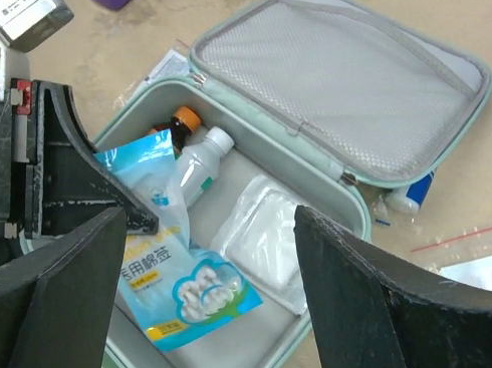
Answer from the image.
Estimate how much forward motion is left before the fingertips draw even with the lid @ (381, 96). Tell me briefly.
19.9 cm.
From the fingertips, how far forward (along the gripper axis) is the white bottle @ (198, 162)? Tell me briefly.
Approximately 17.1 cm.
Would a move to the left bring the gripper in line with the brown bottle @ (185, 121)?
Yes
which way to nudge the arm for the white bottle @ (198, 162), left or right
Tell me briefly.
Left, I think.
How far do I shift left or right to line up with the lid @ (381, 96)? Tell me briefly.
15.6 cm to the right, roughly.
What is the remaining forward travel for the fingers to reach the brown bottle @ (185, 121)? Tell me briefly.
Something like 22.4 cm.
